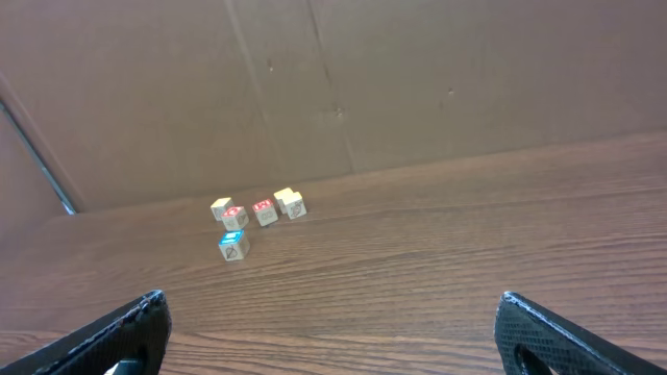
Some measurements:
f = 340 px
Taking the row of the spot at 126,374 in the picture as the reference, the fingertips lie above it.
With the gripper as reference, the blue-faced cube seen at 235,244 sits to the left.
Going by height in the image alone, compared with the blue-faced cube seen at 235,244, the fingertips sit lower.
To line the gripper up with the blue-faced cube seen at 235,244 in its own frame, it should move 13.6 cm left and 19.9 cm down.
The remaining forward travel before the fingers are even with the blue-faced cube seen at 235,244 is 32.4 cm.
